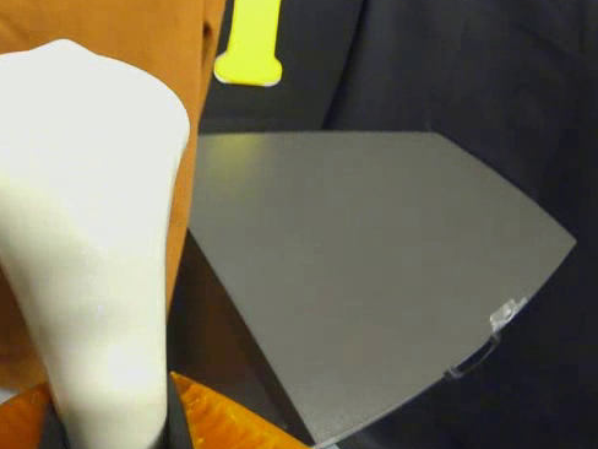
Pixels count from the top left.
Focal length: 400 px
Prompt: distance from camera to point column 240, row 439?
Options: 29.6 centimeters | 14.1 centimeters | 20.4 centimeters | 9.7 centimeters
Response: 9.7 centimeters

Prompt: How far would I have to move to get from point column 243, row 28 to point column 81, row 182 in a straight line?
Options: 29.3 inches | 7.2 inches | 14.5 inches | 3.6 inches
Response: 29.3 inches

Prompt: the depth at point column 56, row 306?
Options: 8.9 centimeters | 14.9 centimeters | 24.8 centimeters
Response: 8.9 centimeters

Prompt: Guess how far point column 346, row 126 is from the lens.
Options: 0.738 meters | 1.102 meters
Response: 1.102 meters

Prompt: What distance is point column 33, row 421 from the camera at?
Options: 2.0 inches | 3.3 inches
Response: 3.3 inches

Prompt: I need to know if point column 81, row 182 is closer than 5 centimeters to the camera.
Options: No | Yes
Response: No

